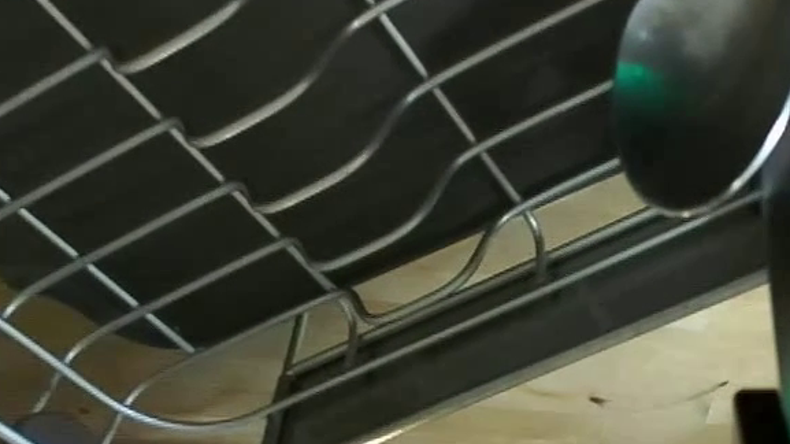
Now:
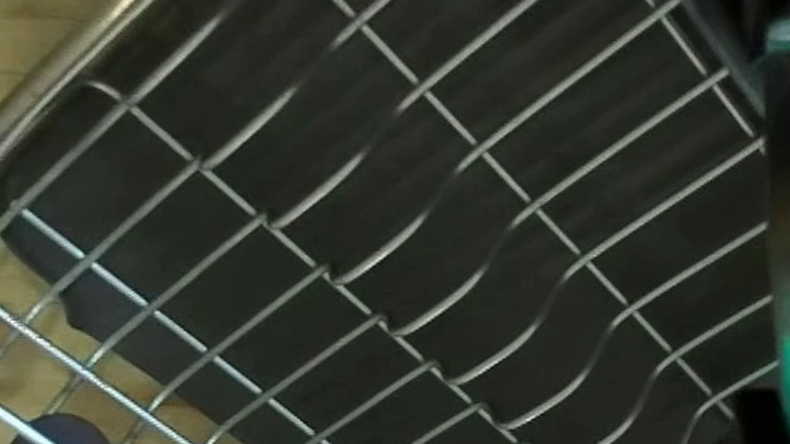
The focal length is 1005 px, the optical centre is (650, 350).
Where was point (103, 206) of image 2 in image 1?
out of view
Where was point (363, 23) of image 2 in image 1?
out of view
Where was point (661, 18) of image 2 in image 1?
out of view
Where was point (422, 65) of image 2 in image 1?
out of view
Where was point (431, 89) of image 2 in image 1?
out of view
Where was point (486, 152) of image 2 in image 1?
out of view
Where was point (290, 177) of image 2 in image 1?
out of view
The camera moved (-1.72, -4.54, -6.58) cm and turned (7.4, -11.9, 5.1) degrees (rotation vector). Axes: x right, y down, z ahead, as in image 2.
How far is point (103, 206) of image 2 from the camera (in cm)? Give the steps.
In image 1: out of view, so can't triangulate
Estimated depth ≈ 39.8 cm
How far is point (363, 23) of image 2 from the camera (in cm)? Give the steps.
In image 1: out of view, so can't triangulate
Estimated depth ≈ 35.1 cm
